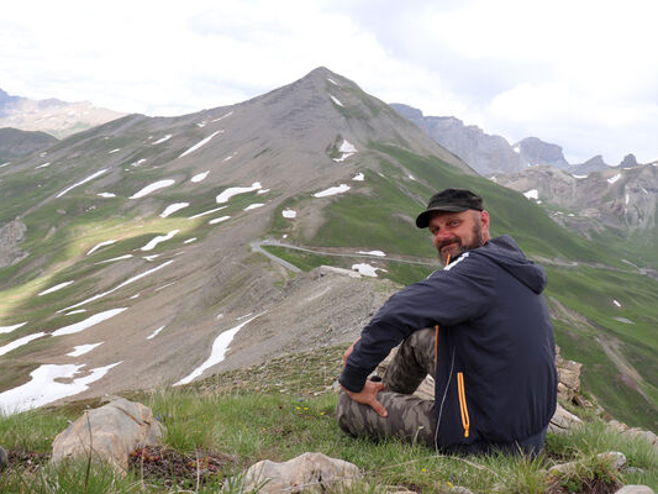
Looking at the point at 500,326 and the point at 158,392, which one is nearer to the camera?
the point at 500,326

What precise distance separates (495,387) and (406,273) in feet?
242

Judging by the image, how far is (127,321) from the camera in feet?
195

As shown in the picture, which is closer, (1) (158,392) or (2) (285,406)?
(1) (158,392)

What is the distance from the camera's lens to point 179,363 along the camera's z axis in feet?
124

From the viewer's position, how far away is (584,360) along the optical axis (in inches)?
2625

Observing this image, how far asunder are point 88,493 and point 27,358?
70968mm

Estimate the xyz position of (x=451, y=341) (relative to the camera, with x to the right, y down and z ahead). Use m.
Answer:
(1.38, 1.07, 4.79)

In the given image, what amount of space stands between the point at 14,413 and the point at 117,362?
45.4 metres

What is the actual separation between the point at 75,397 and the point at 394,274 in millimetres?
50237

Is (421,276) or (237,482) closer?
(237,482)

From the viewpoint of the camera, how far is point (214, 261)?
234ft

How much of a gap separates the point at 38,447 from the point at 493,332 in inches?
196

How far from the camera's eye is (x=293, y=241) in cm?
7586

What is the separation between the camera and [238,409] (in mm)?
7195

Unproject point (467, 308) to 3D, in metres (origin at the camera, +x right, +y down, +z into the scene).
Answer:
(1.45, 0.65, 4.45)

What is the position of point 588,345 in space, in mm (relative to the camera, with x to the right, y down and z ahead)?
(43454, 16520, 70541)

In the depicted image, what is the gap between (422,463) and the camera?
401 centimetres

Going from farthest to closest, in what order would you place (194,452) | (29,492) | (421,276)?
(421,276) > (194,452) > (29,492)

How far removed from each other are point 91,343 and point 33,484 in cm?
6289

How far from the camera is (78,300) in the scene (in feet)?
262

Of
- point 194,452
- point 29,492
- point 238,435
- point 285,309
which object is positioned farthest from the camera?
point 285,309

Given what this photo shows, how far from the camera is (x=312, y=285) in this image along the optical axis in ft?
129
